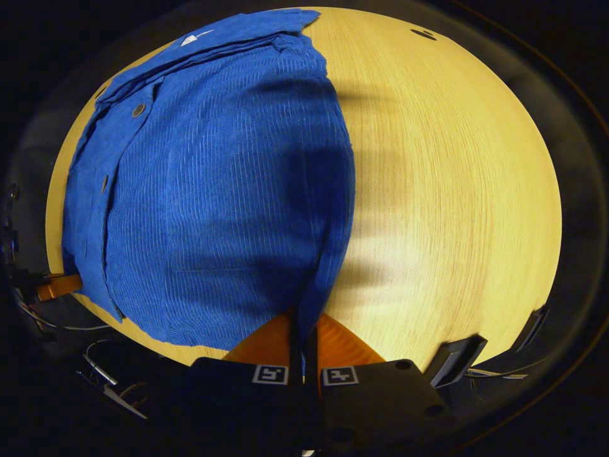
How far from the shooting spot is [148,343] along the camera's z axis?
14.3cm

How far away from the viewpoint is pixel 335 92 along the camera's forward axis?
125mm

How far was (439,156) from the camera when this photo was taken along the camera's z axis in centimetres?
12.6

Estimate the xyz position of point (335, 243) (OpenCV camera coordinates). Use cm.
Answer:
(1.9, 1.0, 12.5)

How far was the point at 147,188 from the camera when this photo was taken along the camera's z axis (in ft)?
0.431

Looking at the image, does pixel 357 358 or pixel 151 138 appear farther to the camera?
pixel 151 138

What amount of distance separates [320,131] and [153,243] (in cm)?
16.1

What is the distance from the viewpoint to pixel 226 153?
13.0 cm

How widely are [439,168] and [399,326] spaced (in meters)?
0.141

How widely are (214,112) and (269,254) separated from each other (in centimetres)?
13.8

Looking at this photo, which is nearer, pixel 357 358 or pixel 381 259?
pixel 357 358

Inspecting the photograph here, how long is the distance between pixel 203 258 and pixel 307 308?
0.082 meters

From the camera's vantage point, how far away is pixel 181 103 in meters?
0.131

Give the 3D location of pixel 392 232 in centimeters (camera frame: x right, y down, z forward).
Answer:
(6.0, 0.3, 13.0)

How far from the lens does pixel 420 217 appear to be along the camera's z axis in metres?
0.128

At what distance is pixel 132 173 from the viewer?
0.131 metres

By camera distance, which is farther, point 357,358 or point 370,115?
point 370,115

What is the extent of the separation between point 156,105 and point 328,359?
27.6 cm

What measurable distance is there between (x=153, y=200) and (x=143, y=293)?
3.66 inches

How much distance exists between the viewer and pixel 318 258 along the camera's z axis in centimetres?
12.6

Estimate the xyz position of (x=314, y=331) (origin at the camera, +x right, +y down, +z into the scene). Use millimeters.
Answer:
(7, 69, 105)
